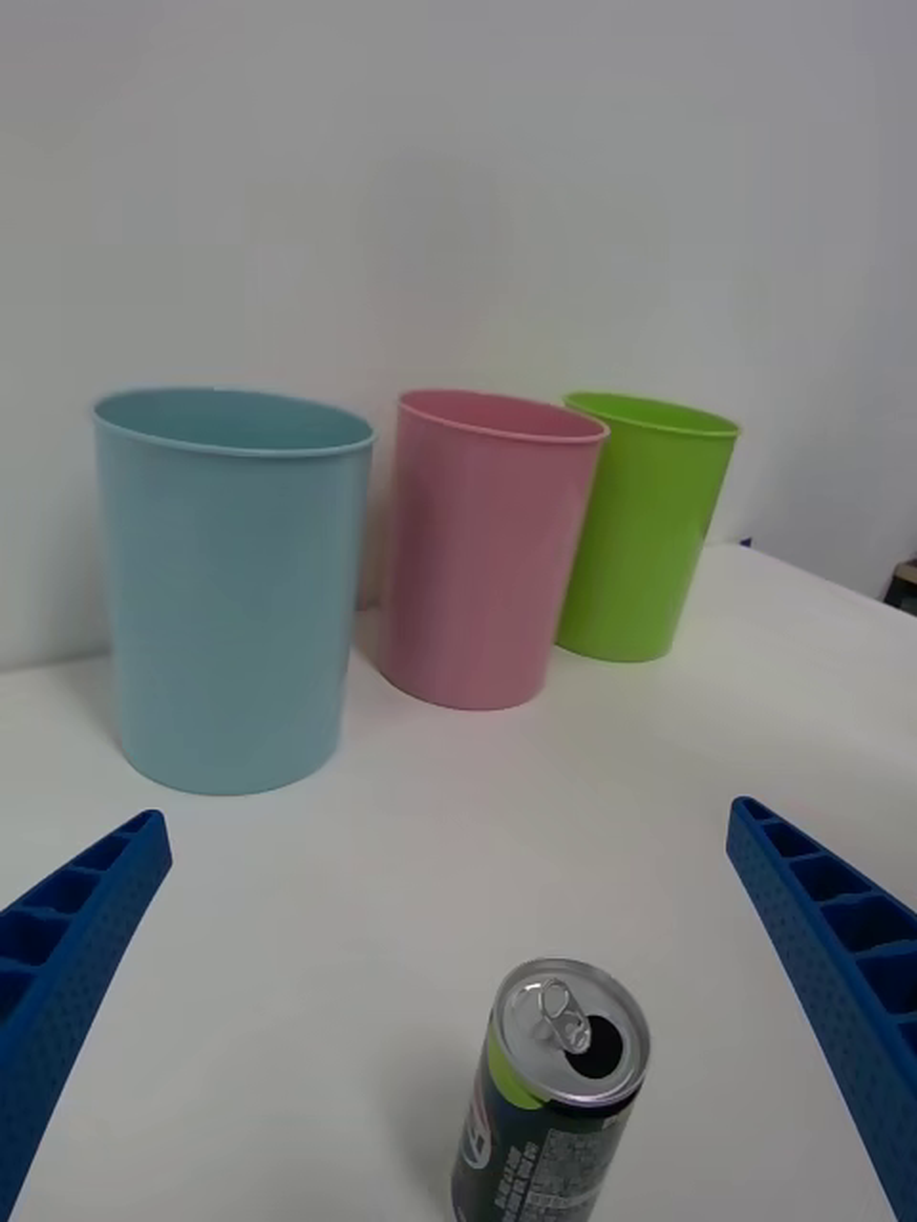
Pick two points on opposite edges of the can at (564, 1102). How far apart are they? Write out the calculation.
True size ≈ 5.2 cm
Edges: (473, 1081), (628, 1117)
Size in the image = √((628 - 473)² + (1117 - 1081)²) = 159 px
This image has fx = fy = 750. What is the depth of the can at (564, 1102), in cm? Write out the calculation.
Depth = focal length · true size / size in the image = 750 · 5.2 / 159 = 24.5 cm
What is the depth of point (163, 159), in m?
0.483
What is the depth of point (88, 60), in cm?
44.3
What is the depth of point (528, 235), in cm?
66.3
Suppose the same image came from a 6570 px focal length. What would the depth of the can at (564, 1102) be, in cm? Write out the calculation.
Depth = focal length · true size / size in the image = 6570 · 5.2 / 159 = 214.9 cm
